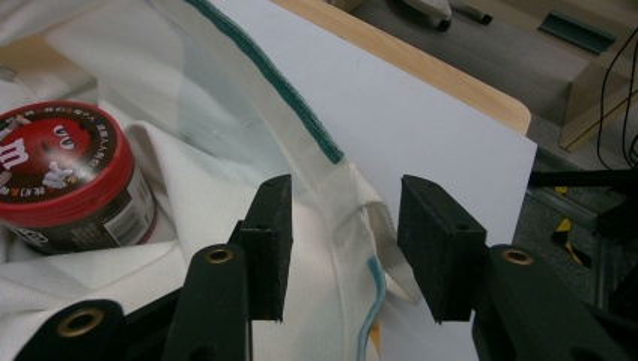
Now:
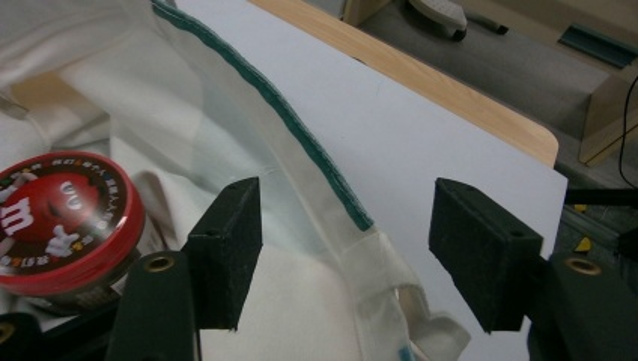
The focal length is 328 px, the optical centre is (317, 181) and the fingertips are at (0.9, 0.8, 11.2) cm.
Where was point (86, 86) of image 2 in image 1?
[71, 49]
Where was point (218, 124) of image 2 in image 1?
[202, 82]
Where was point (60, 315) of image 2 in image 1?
[49, 253]
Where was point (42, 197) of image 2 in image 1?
[36, 138]
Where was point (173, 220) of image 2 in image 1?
[161, 172]
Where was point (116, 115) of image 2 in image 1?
[102, 77]
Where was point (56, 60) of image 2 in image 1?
[40, 23]
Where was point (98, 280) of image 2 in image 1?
[91, 216]
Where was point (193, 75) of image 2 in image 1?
[173, 35]
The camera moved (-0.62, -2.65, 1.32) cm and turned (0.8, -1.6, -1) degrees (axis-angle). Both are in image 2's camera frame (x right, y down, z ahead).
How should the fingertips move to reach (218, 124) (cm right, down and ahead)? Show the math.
In image 1: (202, 82)
Lens distortion: small
Without the rotation = (202, 82) rotated by (-0.8, 1.6, 1) degrees = (214, 86)
Disparity in y = 86 - 124 = -38 px
Pixels from centre = 86 - 181 = -95 px
Depth = (focal length · move down - pixels from centre · move ahead) / disparity = (328 · (-2.65) - (-95) · 1.32) / (-38) = (-869.2 - (-125.4)) / (-38) = -743.8 / (-38) = 19.6 cm
Right of the camera = (x - centre x) · depth / focal length = (218 - 317) · 19.6 / 328 = -5.9 cm
Down from the camera = (y - centre y) · depth / focal length = (124 - 181) · 19.6 / 328 = -3.4 cm
Offset = (right, down, depth) - fingertips = (-5.9, -3.4, 19.6) - (0.9, 0.8, 11.2) = (-6.8, -4.2, 8.4) cm
Is that point where the fingertips would close? no
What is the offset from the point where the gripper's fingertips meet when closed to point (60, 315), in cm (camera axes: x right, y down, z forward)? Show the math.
In image 1: (49, 253)
Lens distortion: small
Without the rotation = (49, 253) rotated by (-0.8, 1.6, 1) degrees = (62, 252)
Disparity in y = 252 - 315 = -63 px
Pixels from centre = 252 - 181 = 71 px
Depth = (focal length · move down - pixels from centre · move ahead) / disparity = (328 · (-2.65) - 71 · 1.32) / (-63) = (-869.2 - 93.72) / (-63) = -962.92 / (-63) = 15.3 cm
Right of the camera = (x - centre x) · depth / focal length = (60 - 317) · 15.3 / 328 = -12.0 cm
Down from the camera = (y - centre y) · depth / focal length = (315 - 181) · 15.3 / 328 = 6.3 cm
Offset = (right, down, depth) - fingertips = (-12.0, 6.3, 15.3) - (0.9, 0.8, 11.2) = (-12.9, 5.5, 4.1) cm
Is that point where the fingertips would close? no
